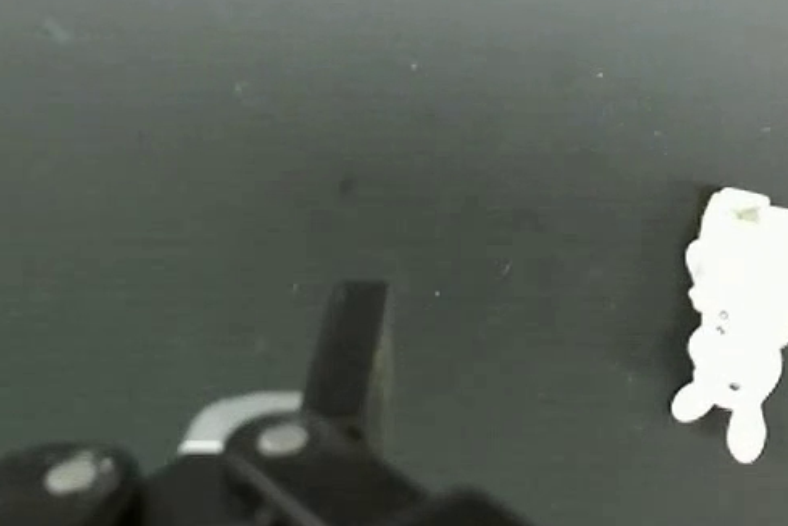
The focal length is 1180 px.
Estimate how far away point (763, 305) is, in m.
0.402
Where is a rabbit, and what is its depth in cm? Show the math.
Pixel: (751, 281)
Endpoints: (727, 412), (761, 194)
Apparent span = √((761 − 727)² + (412 − 194)²) = 221 px
True span ≈ 8.1 cm
Depth = focal length × true span / apparent span = 1180 × 8.1 / 221 = 43.2 cm
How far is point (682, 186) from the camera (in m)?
0.423
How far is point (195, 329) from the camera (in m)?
0.462
